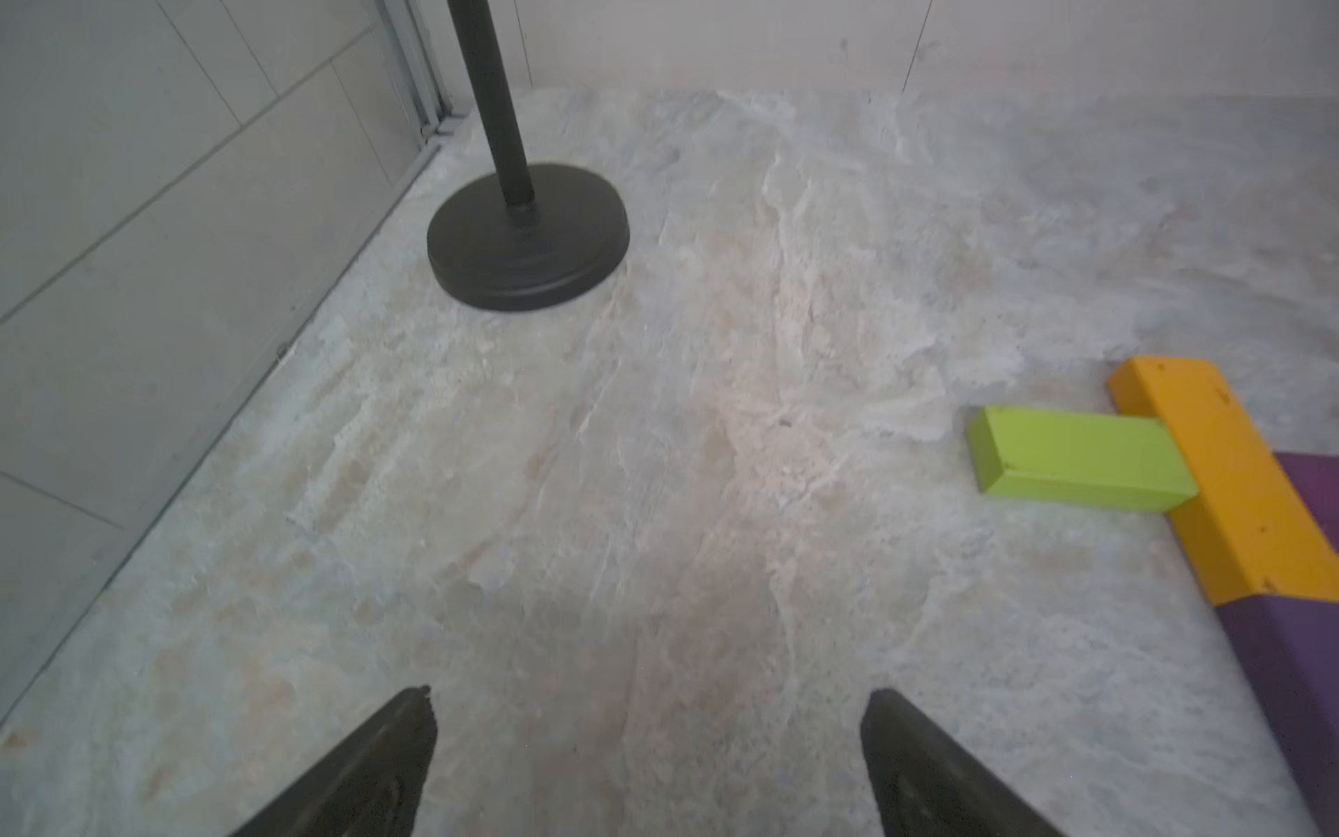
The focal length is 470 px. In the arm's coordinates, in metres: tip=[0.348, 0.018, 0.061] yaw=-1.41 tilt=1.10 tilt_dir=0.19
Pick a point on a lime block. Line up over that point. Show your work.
Lime block: at (1072, 461)
Where the gripper would land: (662, 735)
Gap right in the picture ≈ 0.140 m
Gap up in the picture ≈ 0.072 m
Picture right, in the arm's axes = (cos(yaw), sin(yaw)) = (cos(-1.41), sin(-1.41)) = (0.160, -0.987)
Picture up, in the arm's axes = (-sin(yaw), cos(yaw)) = (0.987, 0.160)
Move = gap right × picture right + gap up × picture up = 0.140 × (0.160, -0.987) + 0.072 × (0.987, 0.160) = (0.093, -0.127) m
Target = tip + move = (0.348, 0.018) + (0.093, -0.127) = (0.441, -0.109) m
Length of the move = √(0.093² + (-0.127)²) = 0.157 m
Already lined up (within 0.02 m)? 0.157 ≥ 0.02, so no
